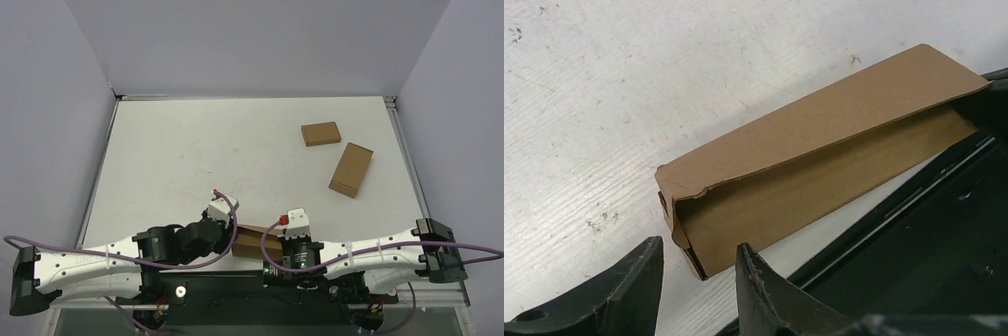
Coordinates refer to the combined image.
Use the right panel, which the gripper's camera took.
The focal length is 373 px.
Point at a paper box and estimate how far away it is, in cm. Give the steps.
Position in the image: (806, 165)
Endpoints: (800, 100), (850, 199)
Size in the image = √((850 - 800)² + (199 - 100)²) = 111 px
Physical size ≈ 6.2 cm
Distance = focal length × physical size / size in the image = 373 × 6.2 / 111 = 20.8 cm
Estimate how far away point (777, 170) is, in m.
0.19
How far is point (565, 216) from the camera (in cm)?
26.5
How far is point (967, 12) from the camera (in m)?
0.32
